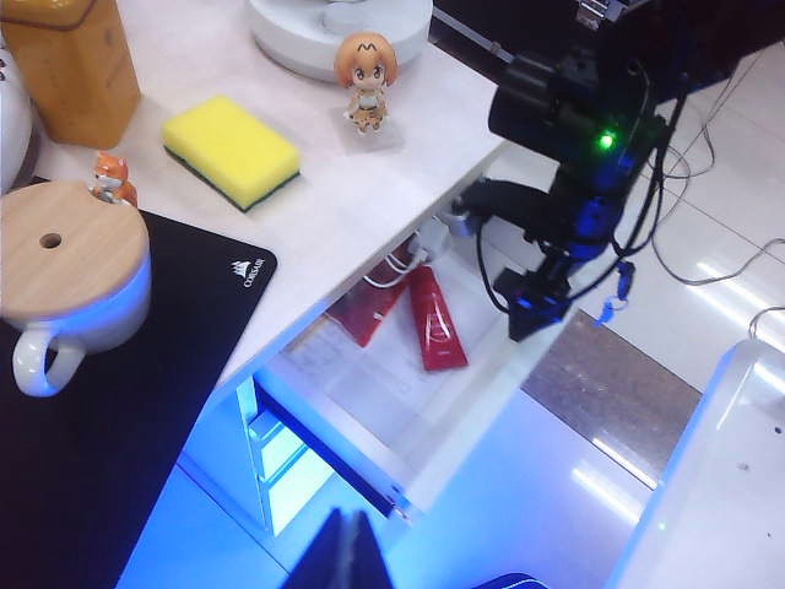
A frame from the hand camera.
Question: Distance of the sponge from the gripper fingertips?
Answer: 44.6 cm

